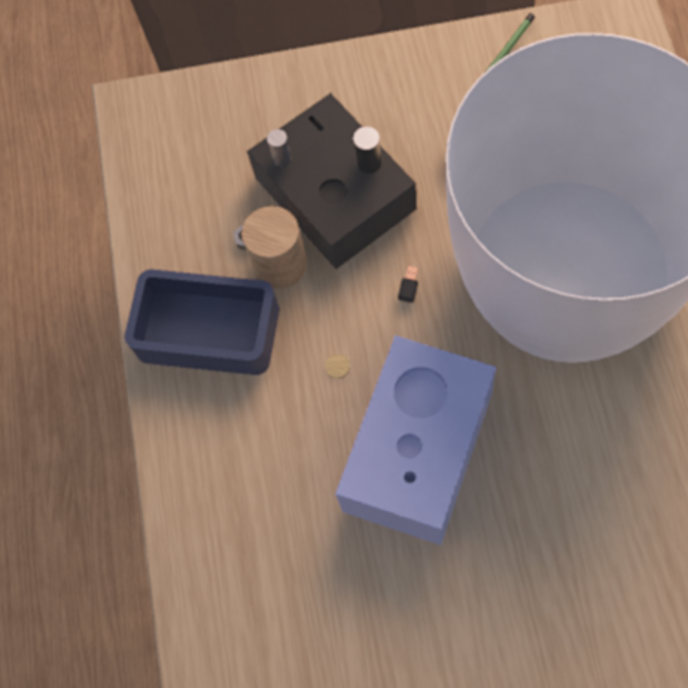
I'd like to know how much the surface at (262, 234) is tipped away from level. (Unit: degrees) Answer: 0 degrees
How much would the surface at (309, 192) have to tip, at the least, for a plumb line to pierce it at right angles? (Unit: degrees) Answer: 0 degrees
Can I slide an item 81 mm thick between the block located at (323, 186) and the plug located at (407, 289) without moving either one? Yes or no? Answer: no
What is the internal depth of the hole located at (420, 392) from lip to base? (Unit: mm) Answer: 8 mm
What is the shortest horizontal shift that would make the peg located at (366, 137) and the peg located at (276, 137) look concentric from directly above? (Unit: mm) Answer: 74 mm
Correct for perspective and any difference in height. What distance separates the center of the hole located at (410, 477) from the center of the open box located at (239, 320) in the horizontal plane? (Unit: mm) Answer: 222 mm
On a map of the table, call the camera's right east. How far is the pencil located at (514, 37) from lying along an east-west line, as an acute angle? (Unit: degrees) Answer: 55 degrees
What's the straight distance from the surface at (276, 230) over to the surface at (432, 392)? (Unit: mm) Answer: 185 mm
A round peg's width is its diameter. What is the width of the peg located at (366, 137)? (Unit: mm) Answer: 20 mm
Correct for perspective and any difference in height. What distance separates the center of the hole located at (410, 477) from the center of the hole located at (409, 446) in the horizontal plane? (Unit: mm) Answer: 24 mm
